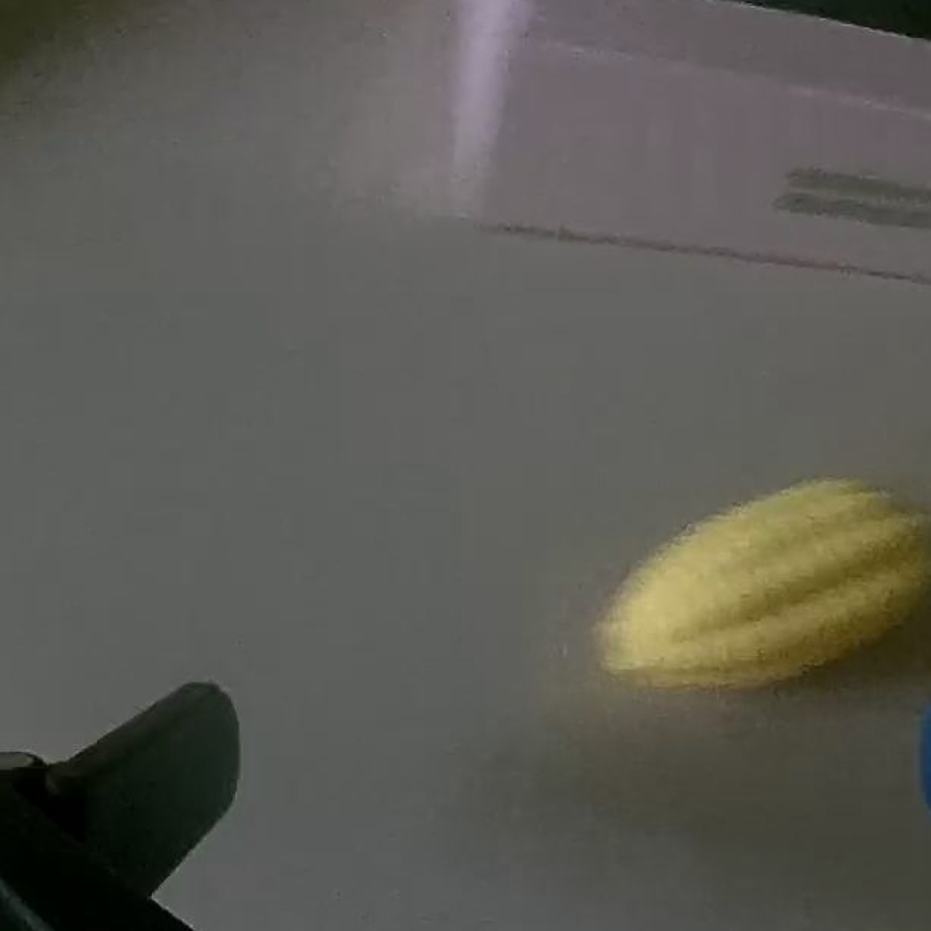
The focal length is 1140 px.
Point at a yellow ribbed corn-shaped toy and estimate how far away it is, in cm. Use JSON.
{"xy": [778, 587], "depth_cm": 18.7}
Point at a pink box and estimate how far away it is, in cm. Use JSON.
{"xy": [609, 107], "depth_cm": 24.2}
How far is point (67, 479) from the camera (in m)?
0.197
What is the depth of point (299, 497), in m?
0.206
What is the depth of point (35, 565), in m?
0.184
